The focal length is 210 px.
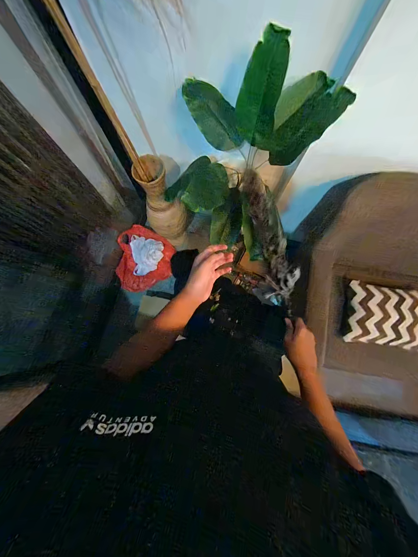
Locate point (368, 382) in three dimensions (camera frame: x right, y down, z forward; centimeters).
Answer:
(73.0, 47.6, 96.2)

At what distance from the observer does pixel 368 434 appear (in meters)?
0.912

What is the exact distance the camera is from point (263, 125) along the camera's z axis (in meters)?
0.650

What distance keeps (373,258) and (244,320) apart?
0.643m

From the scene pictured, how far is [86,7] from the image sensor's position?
0.622 metres

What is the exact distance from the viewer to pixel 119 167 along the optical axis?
127.2 cm

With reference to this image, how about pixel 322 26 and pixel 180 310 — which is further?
pixel 322 26

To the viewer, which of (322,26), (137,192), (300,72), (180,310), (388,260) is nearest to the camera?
(180,310)

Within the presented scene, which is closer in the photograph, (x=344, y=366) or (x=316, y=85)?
(x=316, y=85)

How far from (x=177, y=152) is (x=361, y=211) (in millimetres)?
902

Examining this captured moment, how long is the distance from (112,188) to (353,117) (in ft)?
4.326

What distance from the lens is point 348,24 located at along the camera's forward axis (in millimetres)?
542

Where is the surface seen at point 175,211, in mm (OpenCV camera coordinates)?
(-190, -382, 1194)

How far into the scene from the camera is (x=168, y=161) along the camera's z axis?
1137 millimetres

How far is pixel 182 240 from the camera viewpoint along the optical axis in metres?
1.572

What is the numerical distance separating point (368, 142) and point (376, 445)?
1147 millimetres

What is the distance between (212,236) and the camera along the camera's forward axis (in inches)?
31.07

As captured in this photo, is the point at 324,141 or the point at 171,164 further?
the point at 171,164

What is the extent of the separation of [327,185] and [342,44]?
354 millimetres

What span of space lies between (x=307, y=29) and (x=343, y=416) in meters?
1.479

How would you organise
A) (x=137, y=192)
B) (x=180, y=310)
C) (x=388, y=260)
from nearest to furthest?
(x=180, y=310)
(x=388, y=260)
(x=137, y=192)

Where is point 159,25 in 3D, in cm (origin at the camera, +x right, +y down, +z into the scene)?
(-16.3, -82.5, 68.8)

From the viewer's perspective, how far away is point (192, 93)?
717mm
